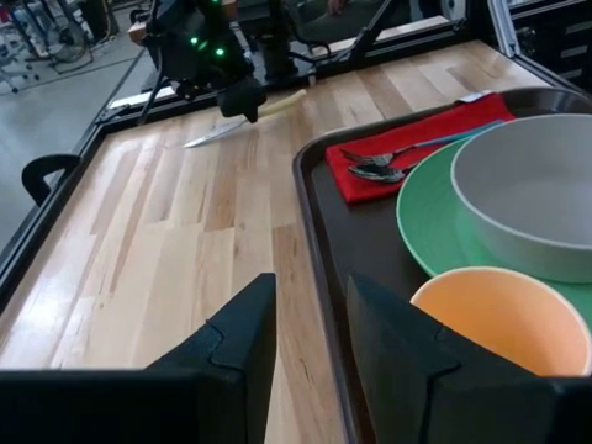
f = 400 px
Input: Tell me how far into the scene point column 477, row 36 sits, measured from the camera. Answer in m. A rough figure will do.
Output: Estimated at 0.73 metres.
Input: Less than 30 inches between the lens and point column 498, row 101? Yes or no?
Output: yes
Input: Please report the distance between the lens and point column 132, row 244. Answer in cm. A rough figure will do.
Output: Estimated at 49 centimetres.
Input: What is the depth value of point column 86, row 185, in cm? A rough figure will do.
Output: Estimated at 64 centimetres.
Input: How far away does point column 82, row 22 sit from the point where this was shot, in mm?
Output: 4810 millimetres from the camera.
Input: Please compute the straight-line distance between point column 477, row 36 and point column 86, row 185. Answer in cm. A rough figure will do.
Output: roughly 73 centimetres
